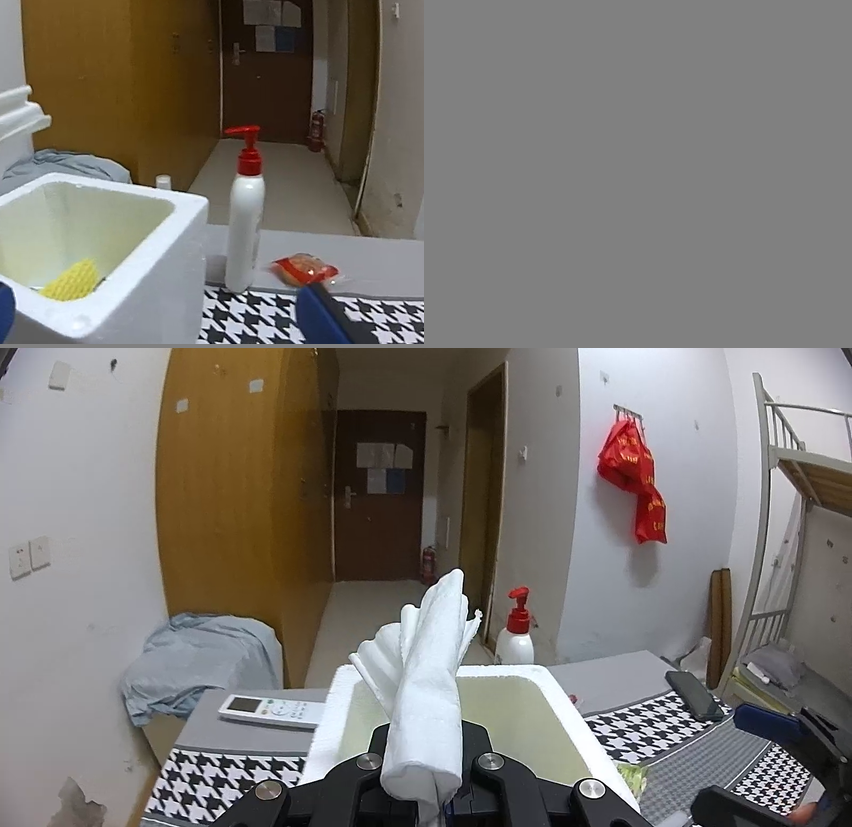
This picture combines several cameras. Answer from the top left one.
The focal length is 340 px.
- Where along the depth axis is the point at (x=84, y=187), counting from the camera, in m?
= 0.304
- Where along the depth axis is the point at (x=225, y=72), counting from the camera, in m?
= 3.768
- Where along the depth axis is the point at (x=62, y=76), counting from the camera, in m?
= 1.419
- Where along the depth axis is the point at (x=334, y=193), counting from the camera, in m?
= 2.605
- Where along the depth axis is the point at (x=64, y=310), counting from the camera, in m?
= 0.145
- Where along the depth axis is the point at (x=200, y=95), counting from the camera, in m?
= 2.791
